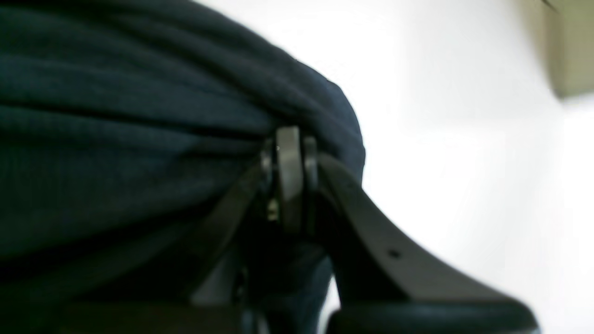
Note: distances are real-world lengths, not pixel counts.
Q: distance between point (404, 133) and point (381, 35)?

6.0 cm.

Quick one: depth of point (252, 78)?

10.6 cm.

What's the as-the-crow-flies distance from point (531, 149) to point (252, 78)?

22.0 cm.

